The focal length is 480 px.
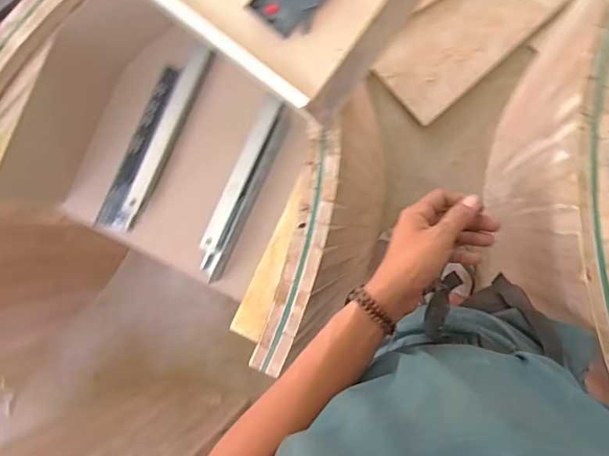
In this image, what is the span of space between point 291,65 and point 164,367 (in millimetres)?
1670

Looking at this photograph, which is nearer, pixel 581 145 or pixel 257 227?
pixel 581 145

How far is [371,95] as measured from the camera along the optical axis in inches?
58.47

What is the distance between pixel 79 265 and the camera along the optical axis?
166.6 cm

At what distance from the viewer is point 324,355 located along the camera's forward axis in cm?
41.3

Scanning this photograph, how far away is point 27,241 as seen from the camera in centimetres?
135.4

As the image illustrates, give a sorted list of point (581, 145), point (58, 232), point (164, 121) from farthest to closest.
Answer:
1. point (58, 232)
2. point (164, 121)
3. point (581, 145)

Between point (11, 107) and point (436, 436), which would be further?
point (11, 107)

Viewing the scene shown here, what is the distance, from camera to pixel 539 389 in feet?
1.182

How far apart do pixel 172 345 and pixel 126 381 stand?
206 mm

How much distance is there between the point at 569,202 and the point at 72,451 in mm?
1304

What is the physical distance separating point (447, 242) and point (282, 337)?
28.9cm

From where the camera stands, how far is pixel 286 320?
0.634 meters

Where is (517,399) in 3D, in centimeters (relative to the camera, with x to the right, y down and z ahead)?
(15.8, 12.7, 33.6)

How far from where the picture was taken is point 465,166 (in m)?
1.456

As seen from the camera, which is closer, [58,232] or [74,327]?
[58,232]

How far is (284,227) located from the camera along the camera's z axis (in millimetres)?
661

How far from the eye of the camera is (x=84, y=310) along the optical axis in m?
1.853

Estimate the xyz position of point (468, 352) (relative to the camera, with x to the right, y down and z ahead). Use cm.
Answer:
(14.9, 11.2, 41.6)

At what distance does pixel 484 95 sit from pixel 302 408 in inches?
52.86

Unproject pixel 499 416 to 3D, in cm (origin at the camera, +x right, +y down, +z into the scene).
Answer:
(13.3, 12.8, 31.1)

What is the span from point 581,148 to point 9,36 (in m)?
0.784

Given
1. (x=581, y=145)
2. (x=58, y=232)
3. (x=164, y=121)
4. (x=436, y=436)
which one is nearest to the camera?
(x=436, y=436)
